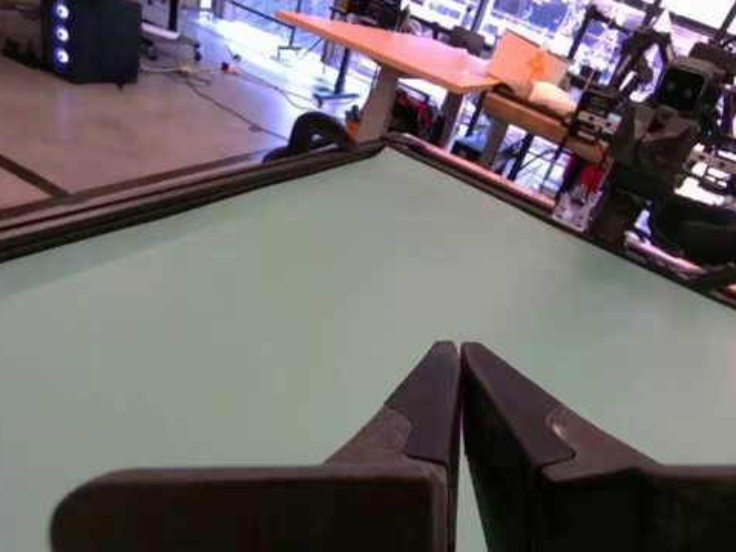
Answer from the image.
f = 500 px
> closer to camera: the surface at (x=230, y=304) or the surface at (x=469, y=177)?
the surface at (x=230, y=304)
> which is deeper the surface at (x=11, y=413) or the surface at (x=399, y=189)
the surface at (x=399, y=189)
> By how much does the camera's distance to the surface at (x=489, y=88) exceed its distance to the surface at (x=97, y=359)? Answer in inches.
68.5 in
> depth from camera for the surface at (x=174, y=252)
Answer in inches.
16.1 in
> Q: distance between the surface at (x=399, y=189) and the surface at (x=489, y=88)? Answer in inches.
62.0 in
